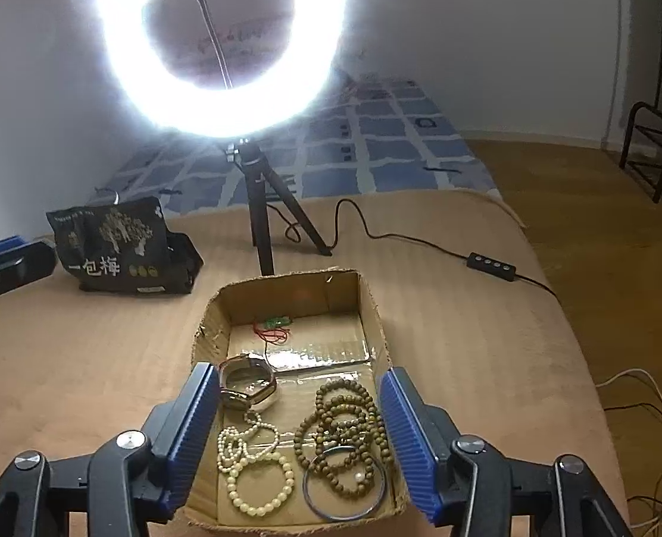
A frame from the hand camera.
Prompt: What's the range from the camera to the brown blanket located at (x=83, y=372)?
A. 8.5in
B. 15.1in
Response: B. 15.1in

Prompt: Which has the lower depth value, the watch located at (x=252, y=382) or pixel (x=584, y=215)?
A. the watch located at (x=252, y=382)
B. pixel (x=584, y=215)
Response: A. the watch located at (x=252, y=382)

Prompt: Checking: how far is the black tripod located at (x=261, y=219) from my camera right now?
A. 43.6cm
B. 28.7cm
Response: A. 43.6cm

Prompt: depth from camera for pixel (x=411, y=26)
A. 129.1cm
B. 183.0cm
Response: A. 129.1cm

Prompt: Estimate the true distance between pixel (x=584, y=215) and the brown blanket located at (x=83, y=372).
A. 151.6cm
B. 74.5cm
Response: A. 151.6cm

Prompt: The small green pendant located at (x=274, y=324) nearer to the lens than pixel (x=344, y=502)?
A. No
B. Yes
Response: A. No

